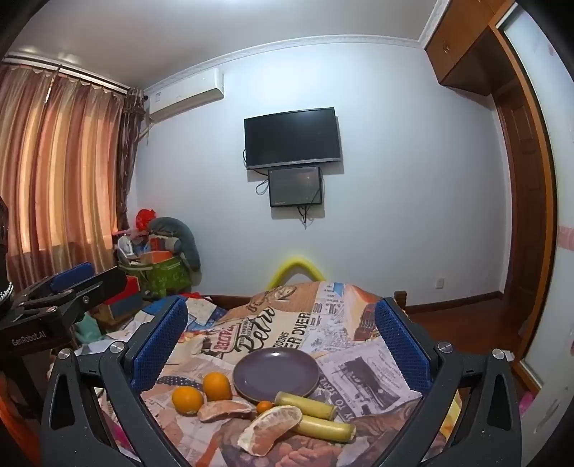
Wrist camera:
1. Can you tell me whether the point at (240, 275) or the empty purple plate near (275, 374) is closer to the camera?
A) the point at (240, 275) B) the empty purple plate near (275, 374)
B
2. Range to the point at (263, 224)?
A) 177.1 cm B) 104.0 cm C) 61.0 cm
A
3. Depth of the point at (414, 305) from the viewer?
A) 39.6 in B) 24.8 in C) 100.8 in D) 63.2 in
D
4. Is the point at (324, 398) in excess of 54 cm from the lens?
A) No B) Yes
A
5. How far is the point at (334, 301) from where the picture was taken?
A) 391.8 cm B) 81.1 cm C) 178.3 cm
B
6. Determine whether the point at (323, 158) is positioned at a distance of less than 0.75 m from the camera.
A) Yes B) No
B
